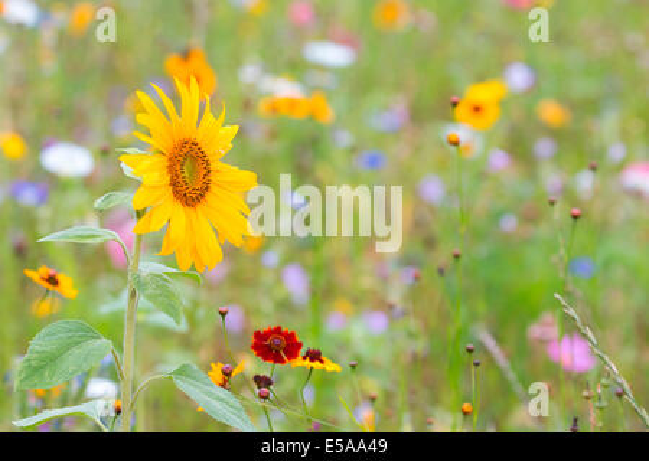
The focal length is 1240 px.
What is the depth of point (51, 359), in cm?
74.7
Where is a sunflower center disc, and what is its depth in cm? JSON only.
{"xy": [189, 173], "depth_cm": 76.8}
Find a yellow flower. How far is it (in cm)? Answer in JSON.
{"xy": [189, 180], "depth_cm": 76.5}
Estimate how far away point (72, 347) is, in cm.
75.8
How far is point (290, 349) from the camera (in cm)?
81.2
